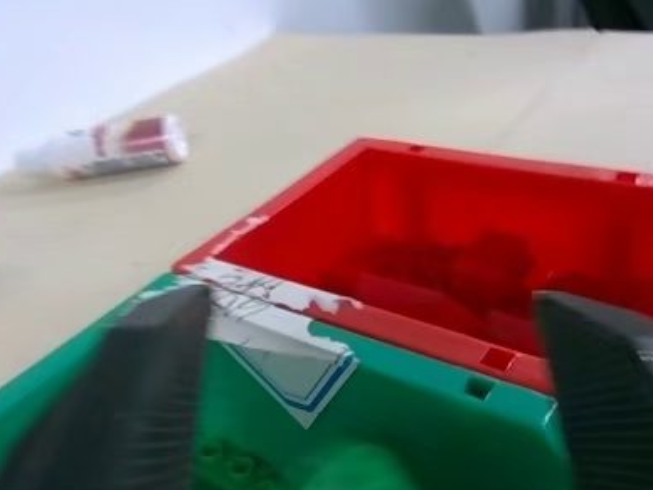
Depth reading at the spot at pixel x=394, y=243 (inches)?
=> Estimated at 12.7 inches.
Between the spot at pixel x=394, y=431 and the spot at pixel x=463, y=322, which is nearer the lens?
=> Closer: the spot at pixel x=394, y=431
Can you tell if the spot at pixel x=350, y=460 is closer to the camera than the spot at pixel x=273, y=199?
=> Yes
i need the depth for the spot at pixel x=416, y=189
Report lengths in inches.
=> 12.2 inches.
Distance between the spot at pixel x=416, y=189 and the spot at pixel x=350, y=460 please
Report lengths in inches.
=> Just about 5.9 inches.
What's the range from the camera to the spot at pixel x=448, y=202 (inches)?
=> About 11.9 inches.
